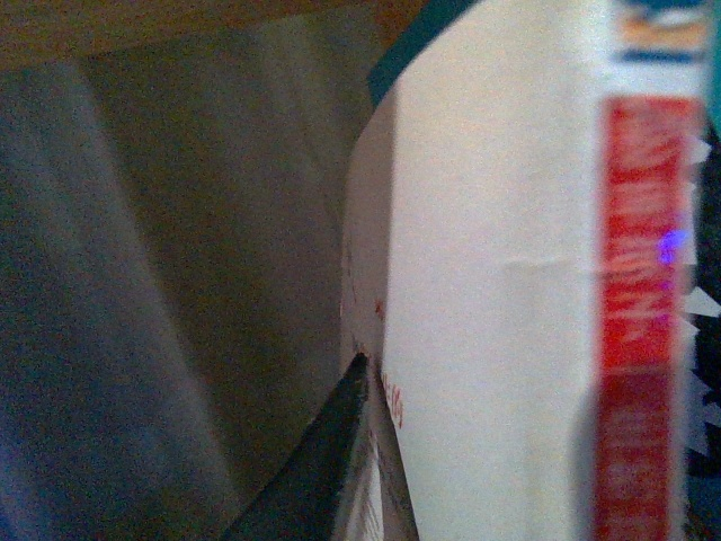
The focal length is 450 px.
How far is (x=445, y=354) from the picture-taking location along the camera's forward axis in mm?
70

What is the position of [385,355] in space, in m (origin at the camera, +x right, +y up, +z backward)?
(0.005, -0.016, -0.090)

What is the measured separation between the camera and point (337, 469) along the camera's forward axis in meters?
0.068

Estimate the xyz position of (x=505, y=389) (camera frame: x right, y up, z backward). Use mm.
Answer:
(20, -16, -62)

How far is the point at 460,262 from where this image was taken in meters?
0.066

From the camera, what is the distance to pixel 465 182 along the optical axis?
64mm

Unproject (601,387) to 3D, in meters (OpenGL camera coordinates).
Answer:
(0.031, -0.014, -0.058)

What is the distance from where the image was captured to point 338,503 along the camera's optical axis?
62 millimetres

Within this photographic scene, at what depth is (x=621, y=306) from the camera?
5.7 cm

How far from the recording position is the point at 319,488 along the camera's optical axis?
0.212 feet

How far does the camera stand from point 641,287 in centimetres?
5.7

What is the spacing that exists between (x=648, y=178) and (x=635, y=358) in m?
0.023

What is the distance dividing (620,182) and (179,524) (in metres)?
0.409

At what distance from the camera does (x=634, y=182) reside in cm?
5.6
